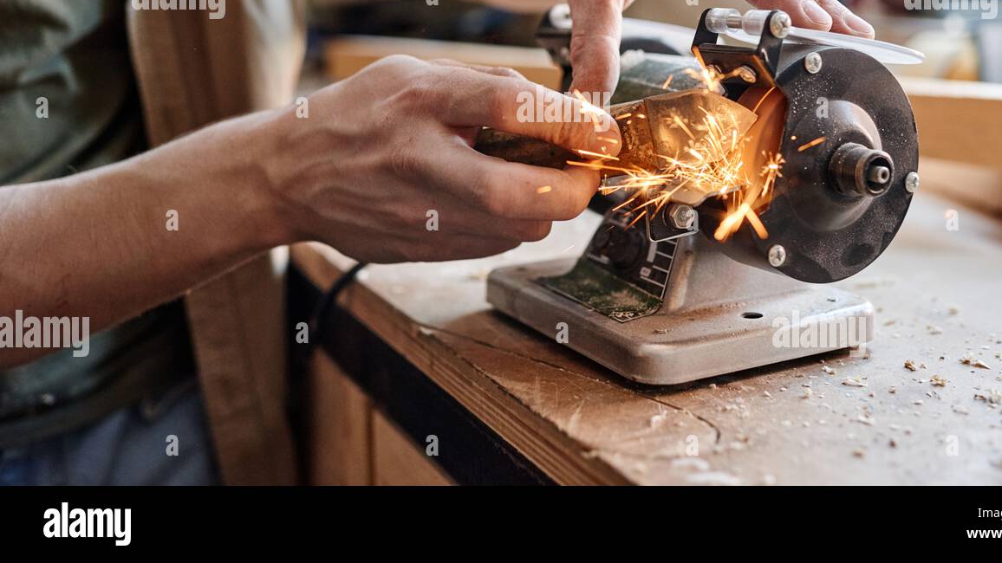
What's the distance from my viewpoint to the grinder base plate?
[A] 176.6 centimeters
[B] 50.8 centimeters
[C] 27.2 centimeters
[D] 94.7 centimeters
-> [B]
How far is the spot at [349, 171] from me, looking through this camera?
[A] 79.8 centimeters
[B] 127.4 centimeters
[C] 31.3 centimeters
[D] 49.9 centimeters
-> [D]
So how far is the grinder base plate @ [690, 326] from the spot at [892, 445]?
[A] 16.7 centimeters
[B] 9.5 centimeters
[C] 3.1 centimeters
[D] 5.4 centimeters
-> [B]
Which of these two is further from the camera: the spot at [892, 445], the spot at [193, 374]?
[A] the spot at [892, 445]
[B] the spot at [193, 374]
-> [B]
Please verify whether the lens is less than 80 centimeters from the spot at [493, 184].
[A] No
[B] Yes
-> [B]
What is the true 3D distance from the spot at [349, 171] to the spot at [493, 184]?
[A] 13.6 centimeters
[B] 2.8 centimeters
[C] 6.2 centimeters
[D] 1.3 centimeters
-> [C]
